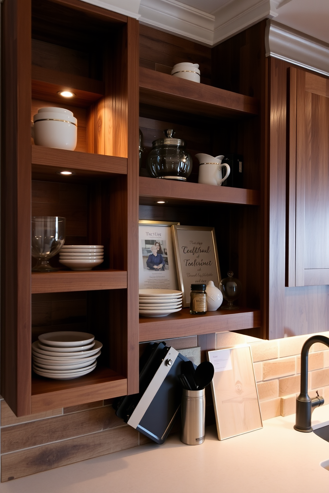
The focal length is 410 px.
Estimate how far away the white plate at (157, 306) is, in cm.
134.8
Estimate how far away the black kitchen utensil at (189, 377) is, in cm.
156.0
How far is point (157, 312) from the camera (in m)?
1.353
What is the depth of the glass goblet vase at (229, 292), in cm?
159.0
